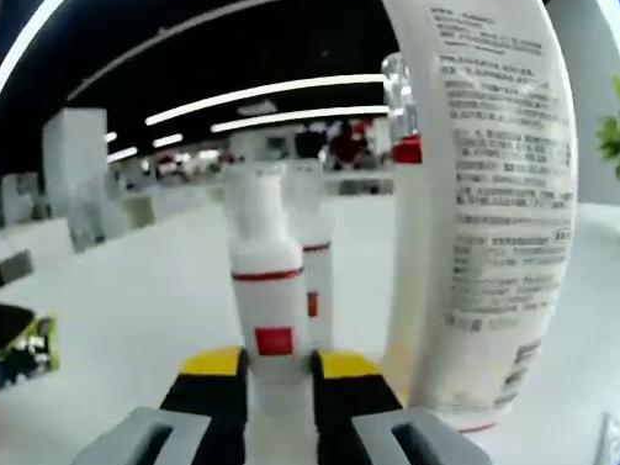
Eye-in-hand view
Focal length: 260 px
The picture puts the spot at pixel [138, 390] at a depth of 12.0 centimetres.
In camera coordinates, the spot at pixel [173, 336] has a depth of 18.4 centimetres.
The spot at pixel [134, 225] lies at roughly 286.5 centimetres from the camera.
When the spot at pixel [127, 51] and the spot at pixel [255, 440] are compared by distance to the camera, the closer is the spot at pixel [255, 440].
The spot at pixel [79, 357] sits 13.5 centimetres from the camera.
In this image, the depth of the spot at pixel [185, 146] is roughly 439.0 centimetres.
